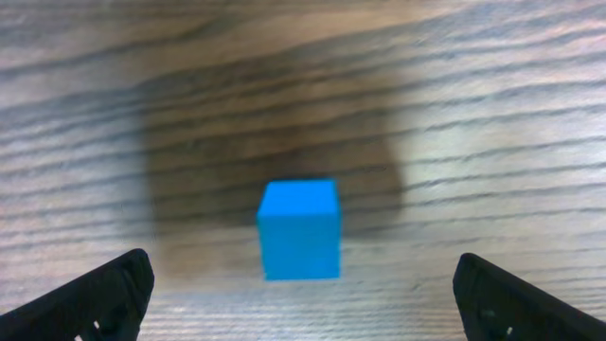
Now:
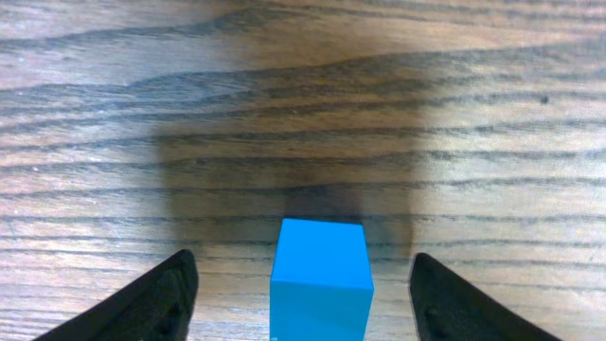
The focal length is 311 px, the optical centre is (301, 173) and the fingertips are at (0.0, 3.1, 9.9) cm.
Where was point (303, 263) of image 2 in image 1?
[286, 205]
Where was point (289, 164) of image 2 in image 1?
[267, 134]
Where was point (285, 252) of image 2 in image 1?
[271, 200]
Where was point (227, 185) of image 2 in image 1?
[220, 159]
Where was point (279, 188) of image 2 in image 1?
[262, 156]
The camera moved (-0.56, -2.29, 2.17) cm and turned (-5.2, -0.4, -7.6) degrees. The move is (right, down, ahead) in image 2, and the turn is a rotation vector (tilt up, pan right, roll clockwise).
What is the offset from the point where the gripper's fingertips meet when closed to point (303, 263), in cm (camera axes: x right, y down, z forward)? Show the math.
Same point in image 1: (286, 205)
Lens distortion: small
With the camera's turn undone = (286, 205) rotated by (5.2, 0.4, 7.6) degrees = (286, 175)
Parallax in y = 175 − 263 = -88 px
Pixels from centre = 175 − 173 = 2 px
Depth = (focal length × move down − pixels from centre × move ahead) ÷ parallax = (311 × (-2.29) − 2 × 2.17) ÷ (-88) = (-712.19 − 4.34) ÷ (-88) = -716.53 ÷ (-88) = 8.1 cm
Right of the camera = (x − centre x) × depth ÷ focal length = (303 − 301) × 8.1 ÷ 311 = 0.1 cm
Down from the camera = (y − centre y) × depth ÷ focal length = (263 − 173) × 8.1 ÷ 311 = 2.3 cm
From the fingertips = (right, down, depth) − fingertips = (0.1, 2.3, 8.1) − (0.0, 3.1, 9.9) = (0.1, -0.8, -1.8) cm
If I closed now, would that point be between the fingertips? maybe
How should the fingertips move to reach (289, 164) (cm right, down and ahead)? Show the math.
Same point in image 1: (267, 134)
Lens distortion: small
With the camera's turn undone = (267, 134) rotated by (5.2, 0.4, 7.6) degrees = (276, 101)
Parallax in y = 101 − 164 = -63 px
Pixels from centre = 101 − 173 = -72 px
Depth = (focal length × move down − pixels from centre × move ahead) ÷ parallax = (311 × (-2.29) − (-72) × 2.17) ÷ (-63) = (-712.19 − (-156.24)) ÷ (-63) = -555.95 ÷ (-63) = 8.8 cm
Right of the camera = (x − centre x) × depth ÷ focal length = (289 − 301) × 8.8 ÷ 311 = -0.3 cm
Down from the camera = (y − centre y) × depth ÷ focal length = (164 − 173) × 8.8 ÷ 311 = -0.3 cm
From the fingertips = (right, down, depth) − fingertips = (-0.3, -0.3, 8.8) − (0.0, 3.1, 9.9) = (-0.3, -3.4, -1.1) cm
If I closed now, would that point be between the fingertips? no
